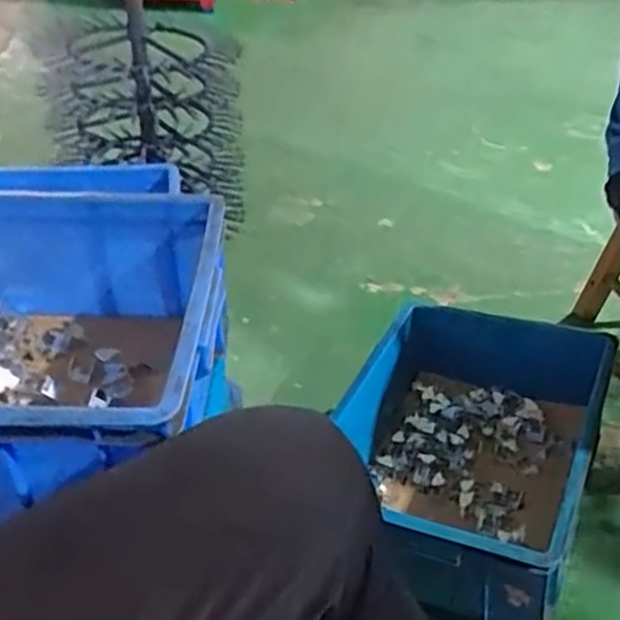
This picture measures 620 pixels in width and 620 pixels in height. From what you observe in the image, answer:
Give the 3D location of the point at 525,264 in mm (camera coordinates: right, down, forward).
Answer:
(416, -88, 1439)

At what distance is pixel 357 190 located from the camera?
1848 mm

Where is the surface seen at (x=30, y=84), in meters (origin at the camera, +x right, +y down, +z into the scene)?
(-0.753, -0.607, 2.063)

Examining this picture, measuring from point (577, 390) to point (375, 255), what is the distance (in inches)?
22.82

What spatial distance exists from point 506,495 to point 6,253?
0.657 meters

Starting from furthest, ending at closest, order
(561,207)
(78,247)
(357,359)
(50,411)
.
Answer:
(561,207), (357,359), (78,247), (50,411)

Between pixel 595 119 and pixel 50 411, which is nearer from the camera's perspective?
pixel 50 411

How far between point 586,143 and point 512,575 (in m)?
1.253

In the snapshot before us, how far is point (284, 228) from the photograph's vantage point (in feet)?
5.268

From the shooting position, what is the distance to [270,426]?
0.438 metres

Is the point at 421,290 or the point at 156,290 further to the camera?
the point at 421,290

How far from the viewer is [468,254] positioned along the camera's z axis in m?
1.485

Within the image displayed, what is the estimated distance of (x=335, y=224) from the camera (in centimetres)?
162.2

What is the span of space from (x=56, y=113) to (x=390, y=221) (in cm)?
67.6

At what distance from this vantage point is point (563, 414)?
1000 mm

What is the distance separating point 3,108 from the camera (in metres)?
2.002

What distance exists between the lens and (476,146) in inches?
75.08

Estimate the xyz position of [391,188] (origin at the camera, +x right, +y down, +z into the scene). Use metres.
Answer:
(0.198, -0.293, 1.813)

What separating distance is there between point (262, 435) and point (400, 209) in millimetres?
1269

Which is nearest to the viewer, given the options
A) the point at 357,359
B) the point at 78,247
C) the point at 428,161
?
the point at 78,247

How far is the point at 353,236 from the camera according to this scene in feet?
5.050

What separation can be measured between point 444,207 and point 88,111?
791 millimetres

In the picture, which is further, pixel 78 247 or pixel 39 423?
pixel 78 247
